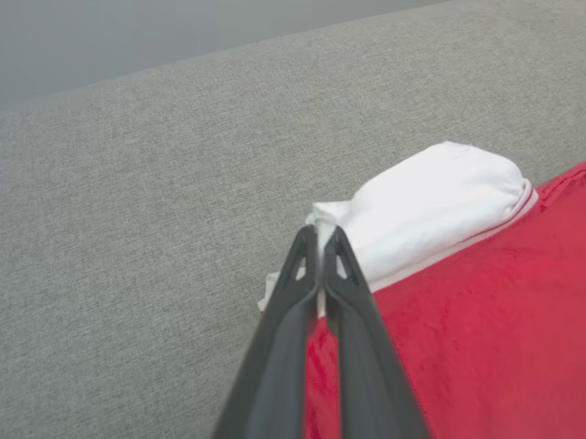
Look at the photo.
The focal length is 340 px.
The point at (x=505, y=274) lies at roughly 20 cm from the camera.
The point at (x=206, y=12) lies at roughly 47 cm from the camera.
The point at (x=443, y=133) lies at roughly 24 cm from the camera.
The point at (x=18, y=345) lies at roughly 18 cm from the camera.
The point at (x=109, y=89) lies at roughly 27 cm from the camera.
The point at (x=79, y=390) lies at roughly 18 cm from the camera.
